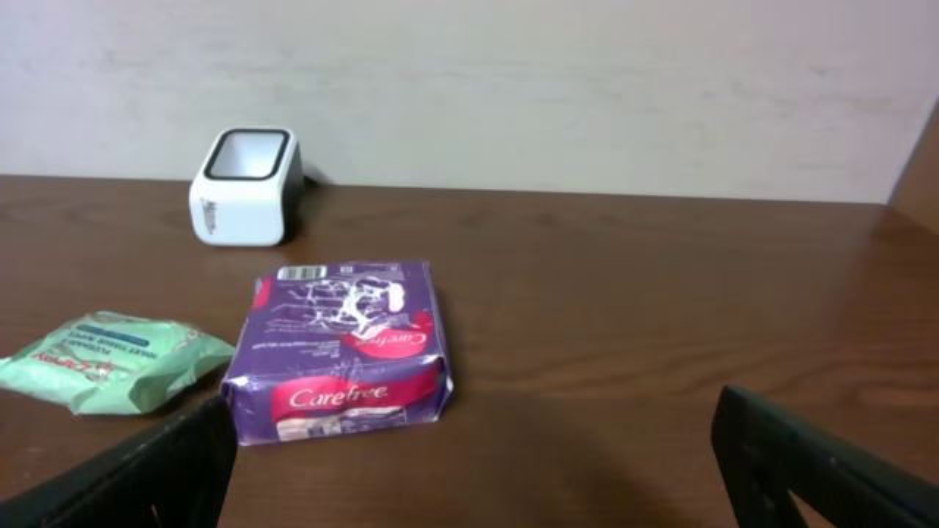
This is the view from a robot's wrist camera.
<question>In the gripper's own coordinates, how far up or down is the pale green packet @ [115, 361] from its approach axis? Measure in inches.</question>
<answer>down 4.1 inches</answer>
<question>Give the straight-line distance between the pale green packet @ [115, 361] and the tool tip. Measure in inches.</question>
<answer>11.5 inches</answer>
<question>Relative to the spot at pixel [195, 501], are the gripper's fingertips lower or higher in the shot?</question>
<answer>higher</answer>
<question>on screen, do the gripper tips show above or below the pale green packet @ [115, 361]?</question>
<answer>below</answer>
